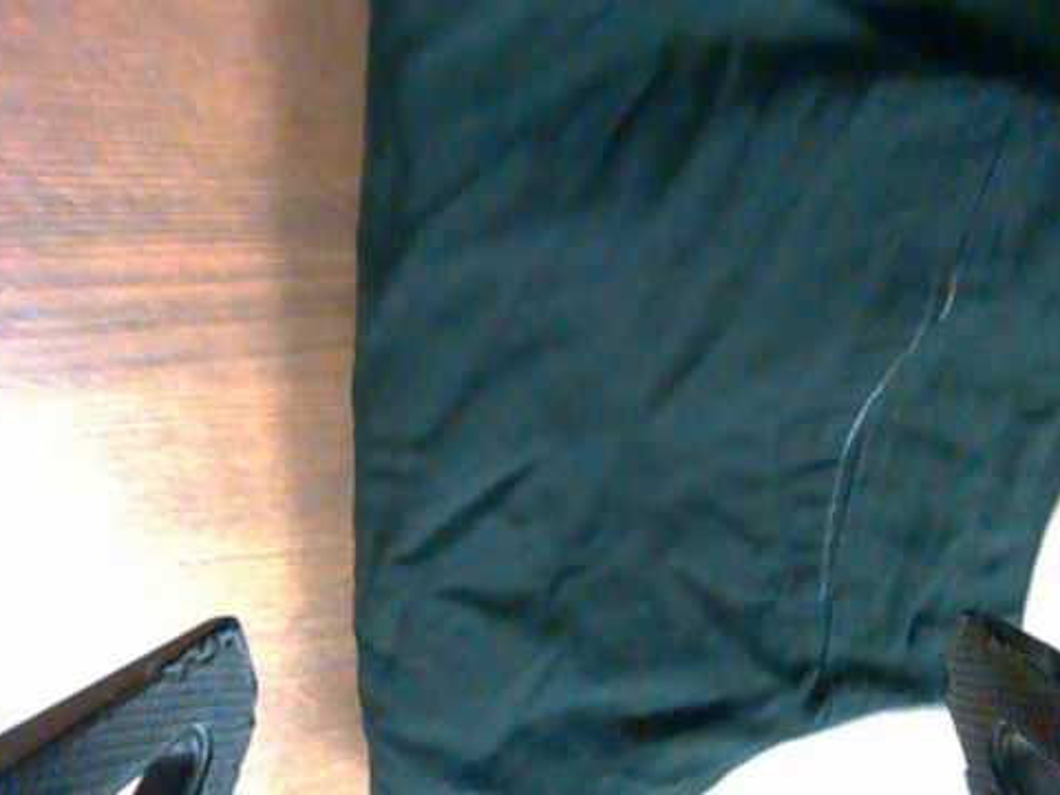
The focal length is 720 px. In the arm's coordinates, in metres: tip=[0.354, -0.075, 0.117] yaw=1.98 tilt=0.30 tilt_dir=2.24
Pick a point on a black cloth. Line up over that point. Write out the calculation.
Black cloth: at (782, 239)
Spot straight below the gripper: (480, 361)
Offset right in the picture ≈ 0.096 m
Offset up in the picture ≈ 0.029 m
Picture right, in the arm's axes = (cos(yaw), sin(yaw)) = (cos(1.98), sin(1.98)) = (-0.398, 0.917)
Picture up, in the arm's axes = (-sin(yaw), cos(yaw)) = (-0.917, -0.398)
Move = offset right × picture right + offset up × picture up = 0.096 × (-0.398, 0.917) + 0.029 × (-0.917, -0.398) = (-0.065, 0.076) m
Target = tip + move = (0.354, -0.075) + (-0.065, 0.076) = (0.289, 0.001) m
Length of the move = √((-0.065)² + 0.076²) = 0.100 m
Already lined up (within 0.02 m)? 0.100 ≥ 0.02, so no
